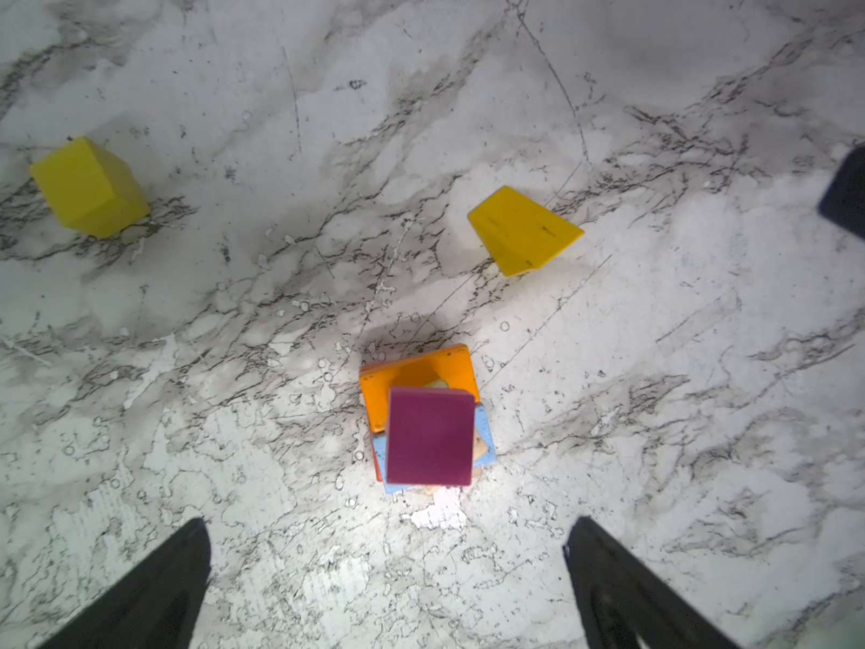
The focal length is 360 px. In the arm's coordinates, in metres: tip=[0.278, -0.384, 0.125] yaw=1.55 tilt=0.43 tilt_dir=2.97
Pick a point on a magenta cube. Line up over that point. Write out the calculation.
Magenta cube: pixel (430, 429)
Spot straight below the gripper: (369, 433)
Gap right in the picture ≈ 0.019 m
Gap up in the picture ≈ 0.019 m
Picture right, in the arm's axes = (cos(yaw), sin(yaw)) = (cos(1.55), sin(1.55)) = (0.021, 1.000)
Picture up, in the arm's axes = (-sin(yaw), cos(yaw)) = (-1.000, 0.021)
Move = gap right · picture right + gap up · picture up = 0.019 · (0.021, 1.000) + 0.019 · (-1.000, 0.021) = (-0.019, 0.019) m
New position = tip + move = (0.278, -0.384) + (-0.019, 0.019) = (0.259, -0.365) m
Length of the move = √((-0.019)² + 0.019²) = 0.027 m
Lined up to begin with (within 0.02 m)? 0.027 ≥ 0.02, so no
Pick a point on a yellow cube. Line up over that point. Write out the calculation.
Yellow cube: pixel (84, 179)
Spot straight below the gripper: (369, 433)
Gap right in the picture ≈ -0.134 m
Gap up in the picture ≈ 0.116 m
Picture right, in the arm's axes = (cos(yaw), sin(yaw)) = (cos(1.55), sin(1.55)) = (0.021, 1.000)
Picture up, in the arm's axes = (-sin(yaw), cos(yaw)) = (-1.000, 0.021)
Move = gap right · picture right + gap up · picture up = -0.134 · (0.021, 1.000) + 0.116 · (-1.000, 0.021) = (-0.119, -0.132) m
New position = tip + move = (0.278, -0.384) + (-0.119, -0.132) = (0.159, -0.516) m
Length of the move = √((-0.119)² + (-0.132)²) = 0.178 m
Lined up to begin with (within 0.02 m)? 0.178 ≥ 0.02, so no
